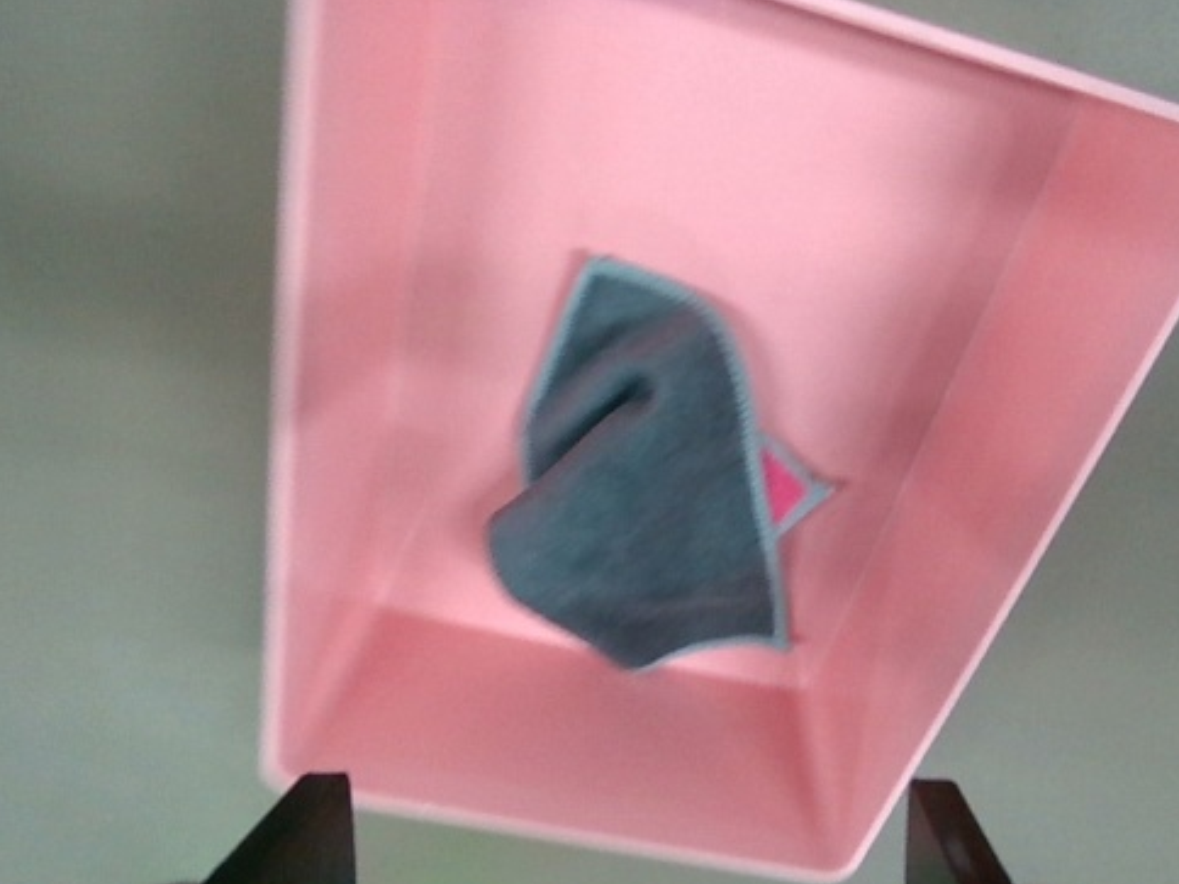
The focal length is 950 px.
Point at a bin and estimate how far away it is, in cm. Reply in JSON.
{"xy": [405, 235], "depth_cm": 34.5}
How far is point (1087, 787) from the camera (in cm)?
51.3
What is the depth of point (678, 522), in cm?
38.8
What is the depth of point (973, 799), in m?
0.518
